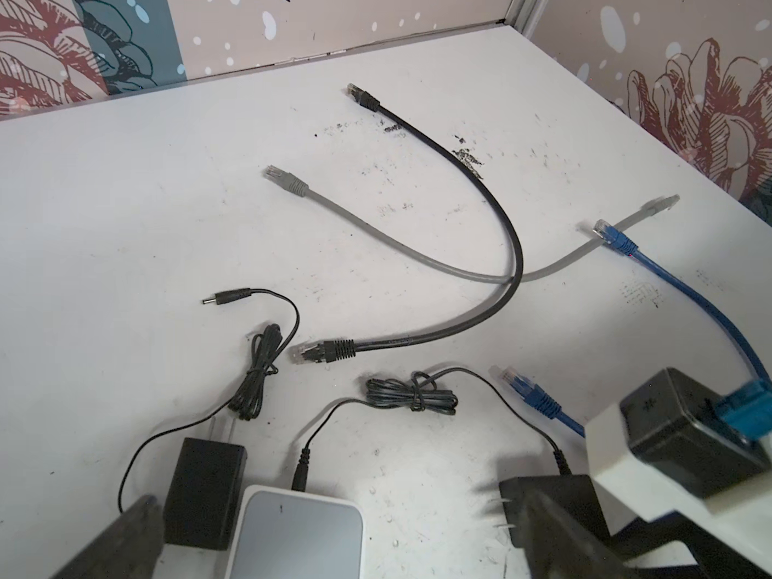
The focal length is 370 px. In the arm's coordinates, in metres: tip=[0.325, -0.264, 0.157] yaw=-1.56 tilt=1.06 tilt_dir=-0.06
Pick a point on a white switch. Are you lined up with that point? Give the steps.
White switch: pixel (294, 563)
Spot straight below the gripper: (305, 539)
Gap right in the image ~ -0.005 m
Gap up in the image ~ -0.010 m
Image right, in the arm's axes = (cos(yaw), sin(yaw)) = (cos(-1.56), sin(-1.56)) = (0.011, -1.000)
Image up, in the arm's axes = (-sin(yaw), cos(yaw)) = (1.000, 0.011)
Move = gap right * image right + gap up * image up = -0.005 * (0.011, -1.000) + (-0.010) * (1.000, 0.011) = (-0.010, 0.005) m
Goal = tip + move = (0.325, -0.264) + (-0.010, 0.005) = (0.315, -0.259) m
Distance to move = sqrt((-0.010)**2 + 0.005**2) = 0.011 m
Lined up (within 0.02 m)? 0.011 < 0.02, so yes
